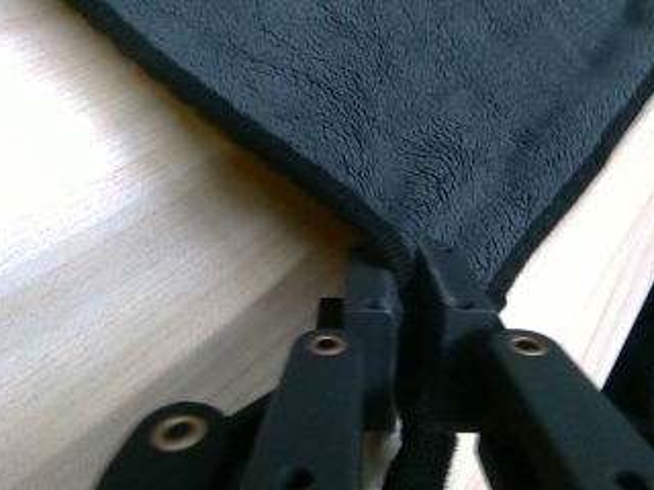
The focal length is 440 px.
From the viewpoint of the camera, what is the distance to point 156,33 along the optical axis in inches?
4.24

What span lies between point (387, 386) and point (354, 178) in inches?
2.32

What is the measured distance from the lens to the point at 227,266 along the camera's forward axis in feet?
0.373

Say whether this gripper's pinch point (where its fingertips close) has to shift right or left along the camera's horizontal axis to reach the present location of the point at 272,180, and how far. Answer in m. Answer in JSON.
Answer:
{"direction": "left", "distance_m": 0.033}

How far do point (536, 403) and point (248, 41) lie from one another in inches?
4.54

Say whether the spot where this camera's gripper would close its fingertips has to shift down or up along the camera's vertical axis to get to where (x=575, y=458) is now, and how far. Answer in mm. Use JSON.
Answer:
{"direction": "down", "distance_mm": 17}

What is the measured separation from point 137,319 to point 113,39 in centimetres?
6.7

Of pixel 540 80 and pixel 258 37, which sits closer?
pixel 258 37

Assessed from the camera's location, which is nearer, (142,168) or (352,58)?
(142,168)

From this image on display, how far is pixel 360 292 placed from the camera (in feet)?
0.276

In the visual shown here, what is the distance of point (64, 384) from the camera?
0.094 m

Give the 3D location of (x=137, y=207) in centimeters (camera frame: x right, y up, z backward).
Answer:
(-4.6, 0.9, -11.2)

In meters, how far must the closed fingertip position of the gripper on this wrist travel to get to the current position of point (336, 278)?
0.018

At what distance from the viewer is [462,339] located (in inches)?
2.94

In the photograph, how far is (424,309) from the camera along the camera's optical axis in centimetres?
8.8

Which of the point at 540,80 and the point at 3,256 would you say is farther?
the point at 540,80

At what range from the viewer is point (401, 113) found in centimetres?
14.3

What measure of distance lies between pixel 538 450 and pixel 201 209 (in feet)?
0.309

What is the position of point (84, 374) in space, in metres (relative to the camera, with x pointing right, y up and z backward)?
(-0.050, -0.027, -0.095)

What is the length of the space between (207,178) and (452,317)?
7.7cm

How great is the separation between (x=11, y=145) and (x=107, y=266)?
0.036m

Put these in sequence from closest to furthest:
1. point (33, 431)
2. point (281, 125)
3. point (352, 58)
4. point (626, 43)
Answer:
point (33, 431) → point (281, 125) → point (352, 58) → point (626, 43)

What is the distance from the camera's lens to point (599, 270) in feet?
0.521

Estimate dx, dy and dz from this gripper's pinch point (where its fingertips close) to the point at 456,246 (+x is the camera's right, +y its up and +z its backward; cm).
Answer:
(1.9, 0.6, -1.3)

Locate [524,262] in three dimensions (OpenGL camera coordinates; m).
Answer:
(0.063, -0.005, -0.136)

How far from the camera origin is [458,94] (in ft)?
0.532

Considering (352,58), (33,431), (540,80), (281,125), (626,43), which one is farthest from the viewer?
(626,43)
